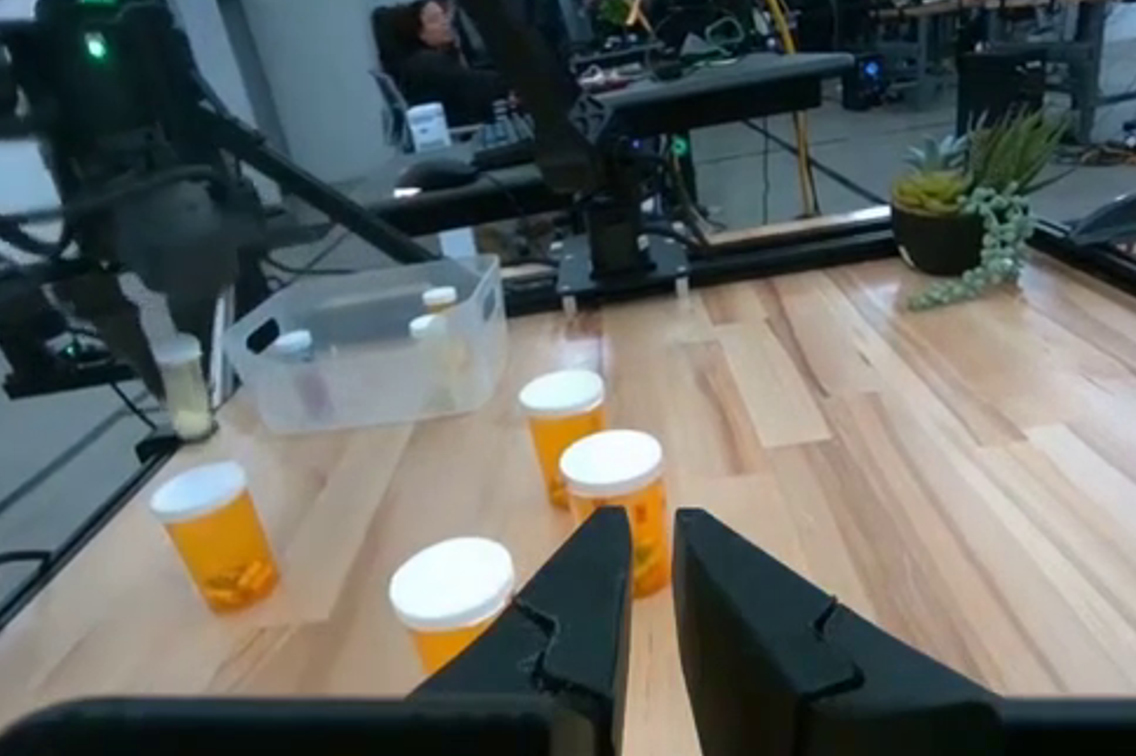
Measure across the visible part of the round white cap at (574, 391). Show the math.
Actual size ≈ 4.7 cm
Edge pixels: (519, 400), (605, 387)
Apparent size = √((605 - 519)² + (400 - 387)²) = 87 px
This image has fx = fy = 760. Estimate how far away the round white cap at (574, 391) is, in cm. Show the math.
Depth = focal length × actual size / apparent size = 760 × 4.7 / 87 = 41.1 cm
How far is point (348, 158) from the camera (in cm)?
459.2
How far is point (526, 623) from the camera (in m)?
0.07
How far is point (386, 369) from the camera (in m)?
0.55
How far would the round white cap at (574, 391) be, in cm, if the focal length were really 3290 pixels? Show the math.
Depth = focal length × actual size / apparent size = 3290 × 4.7 / 87 = 177.7 cm
